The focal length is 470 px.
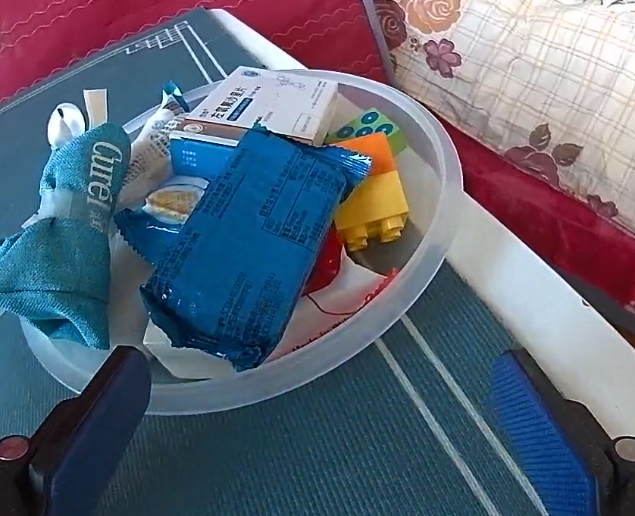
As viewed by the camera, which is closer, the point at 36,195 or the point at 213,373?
the point at 213,373

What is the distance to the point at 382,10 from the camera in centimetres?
85.3

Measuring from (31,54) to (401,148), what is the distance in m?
0.63

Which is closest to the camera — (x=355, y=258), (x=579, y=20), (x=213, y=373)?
(x=213, y=373)

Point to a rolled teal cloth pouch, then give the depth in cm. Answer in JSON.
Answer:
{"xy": [68, 253], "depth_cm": 16.3}

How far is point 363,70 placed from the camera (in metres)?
0.80

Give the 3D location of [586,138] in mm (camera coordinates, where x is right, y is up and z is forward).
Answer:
(471, 201, 700)

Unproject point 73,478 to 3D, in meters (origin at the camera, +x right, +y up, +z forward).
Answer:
(-0.044, -0.041, 0.070)

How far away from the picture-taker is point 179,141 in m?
0.20

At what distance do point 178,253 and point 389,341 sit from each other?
0.09 meters

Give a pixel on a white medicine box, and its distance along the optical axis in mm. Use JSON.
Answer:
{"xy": [276, 101], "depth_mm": 228}

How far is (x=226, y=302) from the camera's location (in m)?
0.14

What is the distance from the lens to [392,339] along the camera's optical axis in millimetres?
185

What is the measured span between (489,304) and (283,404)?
0.09 meters

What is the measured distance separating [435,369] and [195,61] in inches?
14.88

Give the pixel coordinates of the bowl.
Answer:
(424, 192)

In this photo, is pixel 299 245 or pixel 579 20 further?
pixel 579 20

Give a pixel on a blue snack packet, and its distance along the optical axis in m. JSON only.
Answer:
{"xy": [242, 253], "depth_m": 0.153}

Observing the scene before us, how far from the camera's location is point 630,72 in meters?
0.62

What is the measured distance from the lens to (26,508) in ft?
0.19

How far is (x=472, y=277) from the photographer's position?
198 millimetres
